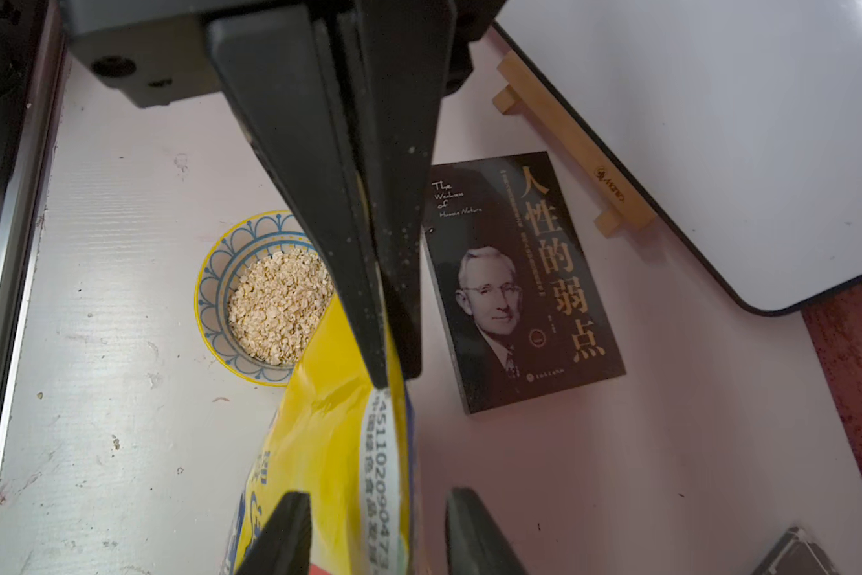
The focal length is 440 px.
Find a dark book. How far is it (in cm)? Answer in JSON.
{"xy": [533, 344], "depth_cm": 37.0}
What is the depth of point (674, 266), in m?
0.431
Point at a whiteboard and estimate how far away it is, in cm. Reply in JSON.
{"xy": [766, 37], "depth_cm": 30.9}
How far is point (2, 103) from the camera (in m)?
0.369
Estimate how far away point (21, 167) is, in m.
0.363
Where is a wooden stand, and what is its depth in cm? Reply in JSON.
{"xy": [525, 90], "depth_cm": 40.8}
